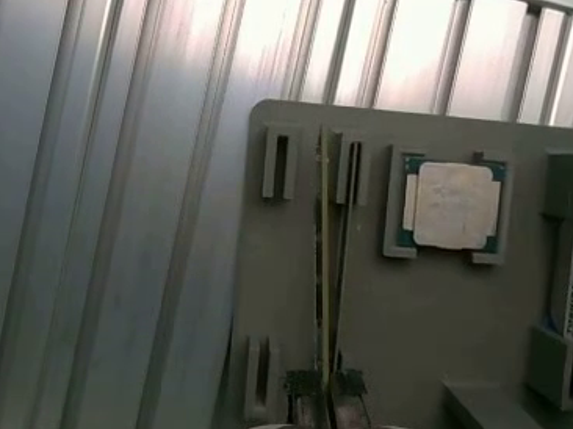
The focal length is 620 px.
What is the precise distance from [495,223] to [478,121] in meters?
0.055

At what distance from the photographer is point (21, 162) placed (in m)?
0.318

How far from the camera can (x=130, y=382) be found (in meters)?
0.330

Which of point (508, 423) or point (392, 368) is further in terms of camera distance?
point (392, 368)

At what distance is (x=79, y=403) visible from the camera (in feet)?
1.080

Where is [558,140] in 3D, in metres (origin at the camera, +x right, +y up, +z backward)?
(0.146, 0.040, -0.330)

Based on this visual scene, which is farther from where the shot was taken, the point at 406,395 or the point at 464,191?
the point at 406,395

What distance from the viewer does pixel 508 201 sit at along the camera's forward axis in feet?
1.040

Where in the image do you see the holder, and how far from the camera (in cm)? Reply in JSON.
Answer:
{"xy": [445, 338], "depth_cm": 33.2}

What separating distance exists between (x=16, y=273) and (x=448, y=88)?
0.249 meters

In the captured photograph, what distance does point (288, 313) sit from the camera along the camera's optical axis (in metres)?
0.326

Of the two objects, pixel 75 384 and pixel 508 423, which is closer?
pixel 508 423

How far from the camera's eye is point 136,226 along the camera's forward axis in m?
0.324

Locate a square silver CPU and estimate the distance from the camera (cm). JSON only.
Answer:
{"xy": [454, 207], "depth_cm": 31.4}

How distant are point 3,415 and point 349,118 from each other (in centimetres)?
24.0

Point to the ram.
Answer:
[326,260]

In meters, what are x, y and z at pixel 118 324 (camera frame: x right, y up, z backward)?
(-0.089, -0.058, -0.327)

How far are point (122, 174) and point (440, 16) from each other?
18.9cm

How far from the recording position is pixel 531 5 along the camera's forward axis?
1.088ft

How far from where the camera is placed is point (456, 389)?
33.0 centimetres
